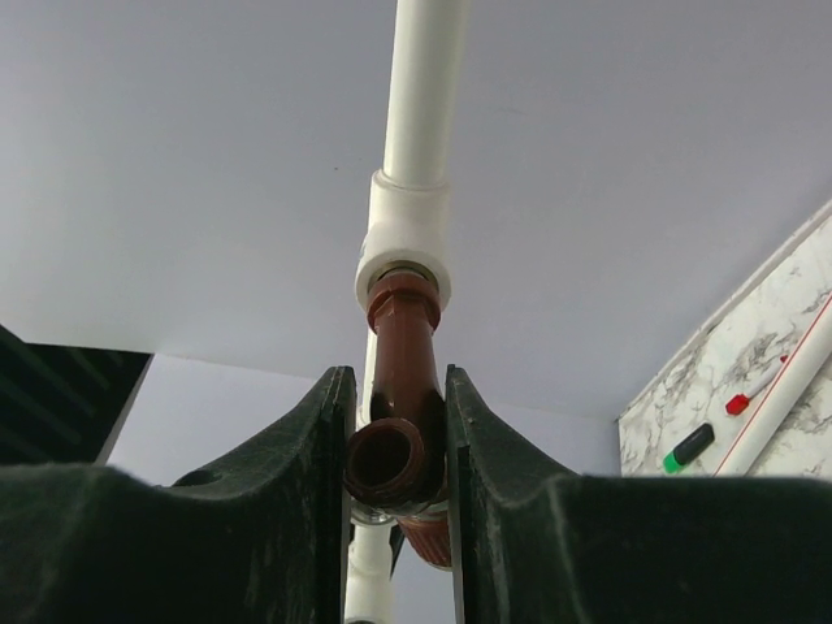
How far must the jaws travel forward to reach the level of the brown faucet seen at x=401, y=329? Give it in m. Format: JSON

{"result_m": 0.019}

